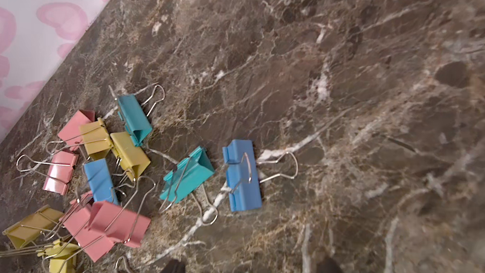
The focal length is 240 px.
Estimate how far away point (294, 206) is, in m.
0.183
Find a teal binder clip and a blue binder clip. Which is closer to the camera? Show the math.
Teal binder clip: pixel (193, 173), depth ≈ 20.8 cm
Blue binder clip: pixel (97, 171), depth ≈ 25.5 cm
Compare the depths: 20.8 < 25.5
Closer: teal binder clip
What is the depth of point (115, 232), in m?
0.219
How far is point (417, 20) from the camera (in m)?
0.162
